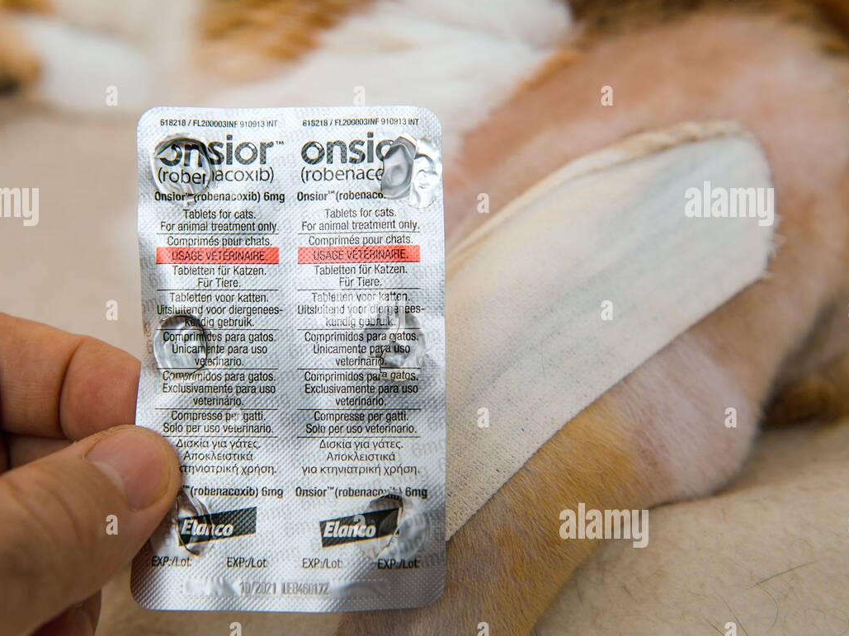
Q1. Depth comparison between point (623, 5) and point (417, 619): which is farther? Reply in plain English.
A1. Point (623, 5) is the farther one.

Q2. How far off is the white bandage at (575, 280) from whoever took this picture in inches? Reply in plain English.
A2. Somewhere near 7.3 inches.

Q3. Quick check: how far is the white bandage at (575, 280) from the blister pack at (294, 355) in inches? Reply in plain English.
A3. Best guess: 2.6 inches.

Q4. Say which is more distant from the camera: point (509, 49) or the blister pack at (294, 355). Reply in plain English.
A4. That's point (509, 49).

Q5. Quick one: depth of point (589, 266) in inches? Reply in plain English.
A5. Somewhere near 7.3 inches.

